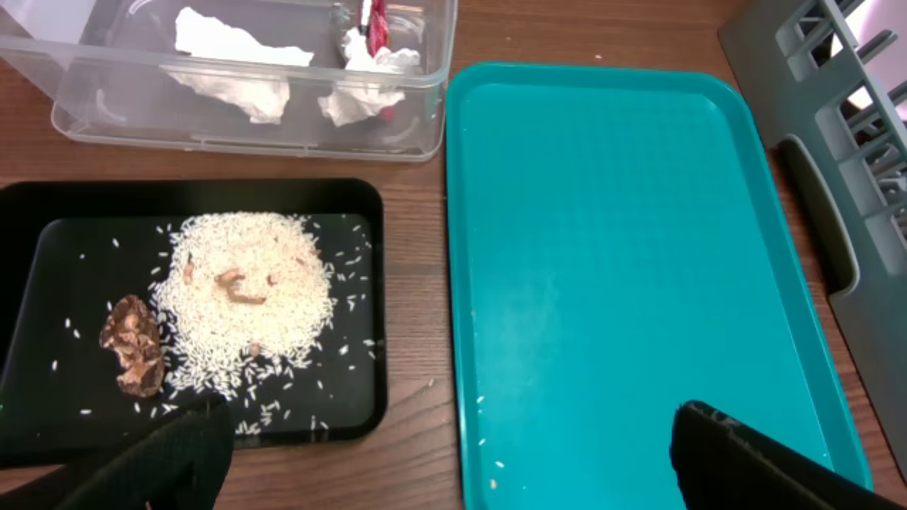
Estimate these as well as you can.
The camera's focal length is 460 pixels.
TCP to the black tray at (64, 218) along tool axis - 25.2 cm.
lateral gap to the black tray at (64, 218) - 29.8 cm to the left.
